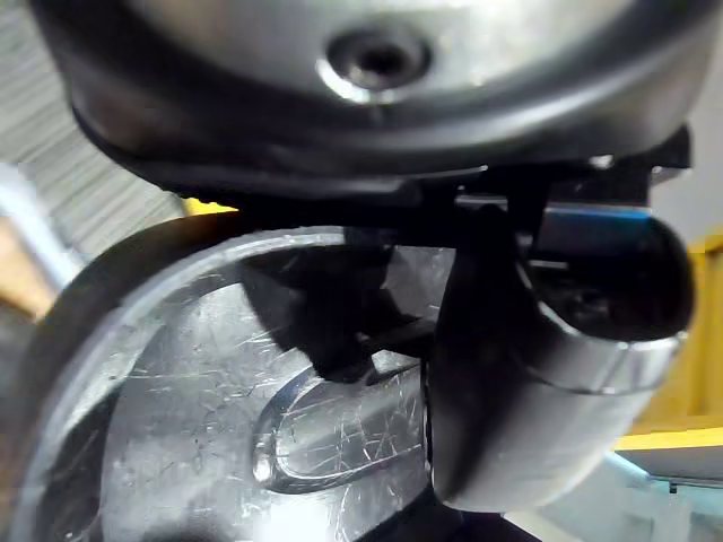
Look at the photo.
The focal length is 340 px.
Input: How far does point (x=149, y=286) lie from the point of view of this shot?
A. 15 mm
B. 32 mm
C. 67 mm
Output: C
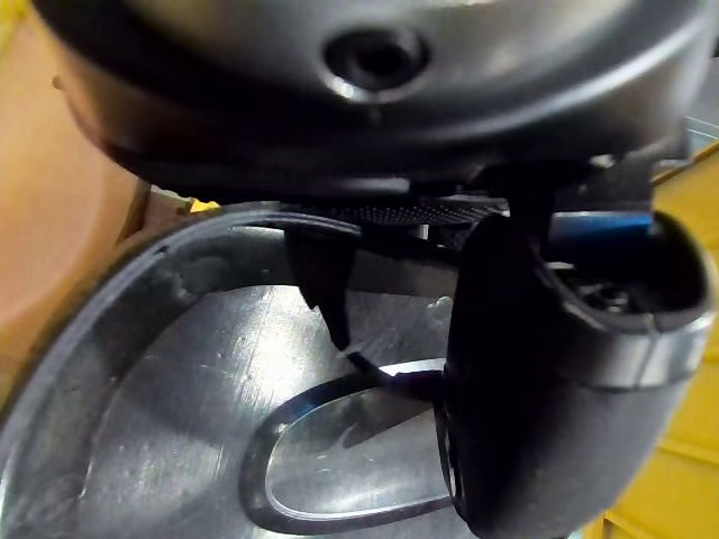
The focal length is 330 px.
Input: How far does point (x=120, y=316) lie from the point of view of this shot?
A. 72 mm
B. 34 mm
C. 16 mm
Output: A
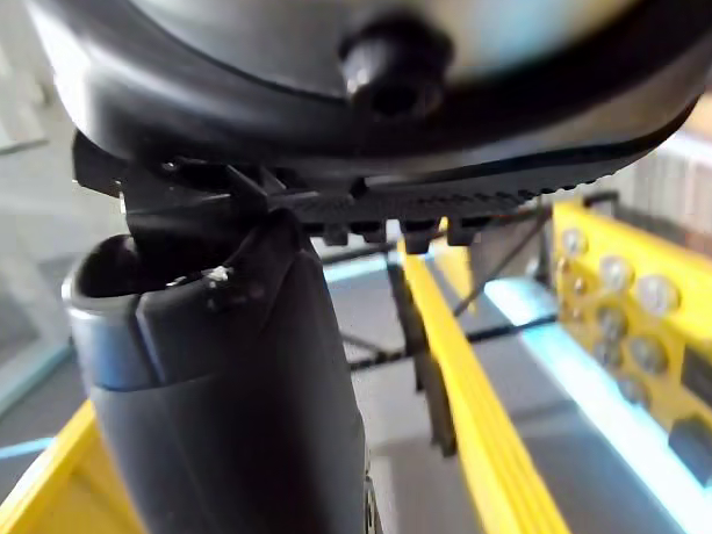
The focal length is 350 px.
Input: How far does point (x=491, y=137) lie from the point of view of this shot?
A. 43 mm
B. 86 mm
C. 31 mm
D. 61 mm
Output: D
